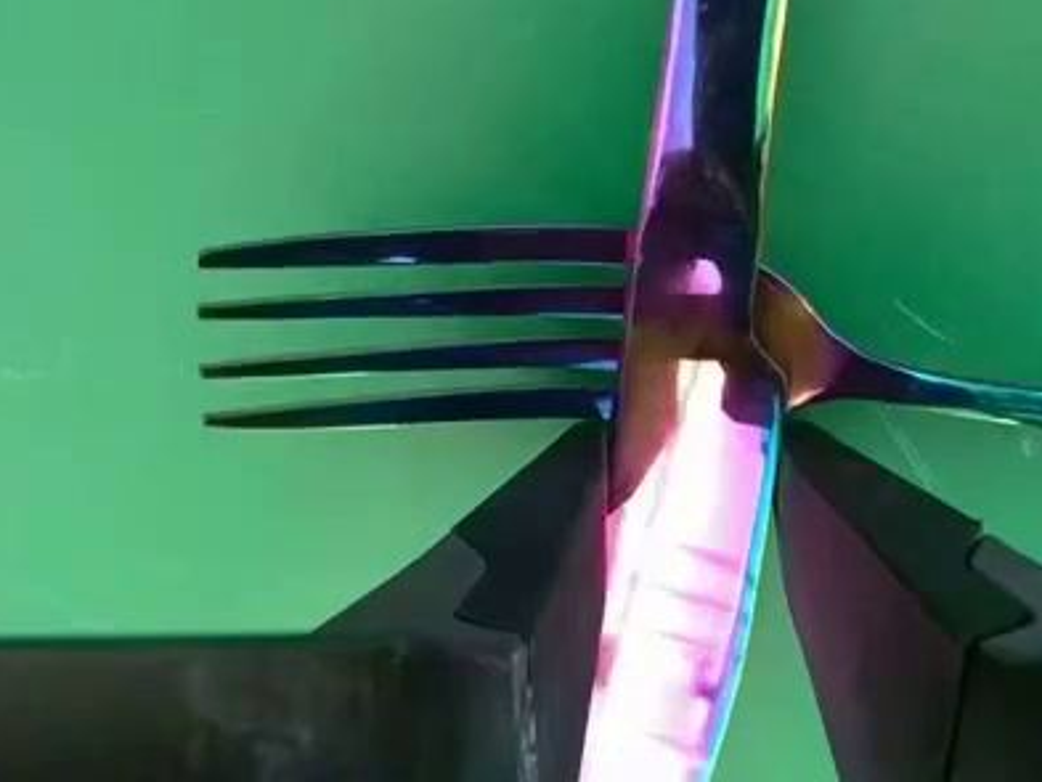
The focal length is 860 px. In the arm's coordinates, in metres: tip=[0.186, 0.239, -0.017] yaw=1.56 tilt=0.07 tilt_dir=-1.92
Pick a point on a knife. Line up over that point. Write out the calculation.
Knife: pixel (690, 502)
Going straight down, the gripper lands at: (709, 463)
Error right in the picture ~ -0.003 m
Error up in the picture ~ 0.001 m
Picture right, in the arm's axes = (cos(yaw), sin(yaw)) = (cos(1.56), sin(1.56)) = (0.011, 1.000)
Picture up, in the arm's axes = (-sin(yaw), cos(yaw)) = (-1.000, 0.011)
Move = error right * picture right + error up * picture up = -0.003 * (0.011, 1.000) + 0.001 * (-1.000, 0.011) = (-0.001, -0.003) m
New position = tip + move = (0.186, 0.239) + (-0.001, -0.003) = (0.185, 0.236) m
Distance to move = sqrt((-0.001)**2 + (-0.003)**2) = 0.003 m
Already lined up (within 0.02 m)? 0.003 < 0.02, so yes
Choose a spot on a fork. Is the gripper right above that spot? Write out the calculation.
Fork: pixel (433, 306)
Going straight down, the gripper lands at: (709, 463)
Error right in the picture ~ -0.033 m
Error up in the picture ~ 0.023 m
Picture right, in the arm's axes = (cos(yaw), sin(yaw)) = (cos(1.56), sin(1.56)) = (0.011, 1.000)
Picture up, in the arm's axes = (-sin(yaw), cos(yaw)) = (-1.000, 0.011)
Move = error right * picture right + error up * picture up = -0.033 * (0.011, 1.000) + 0.023 * (-1.000, 0.011) = (-0.023, -0.033) m
New position = tip + move = (0.186, 0.239) + (-0.023, -0.033) = (0.163, 0.206) m
Distance to move = sqrt((-0.023)**2 + (-0.033)**2) = 0.040 m
Lined up (within 0.02 m)? 0.040 >= 0.02, so no
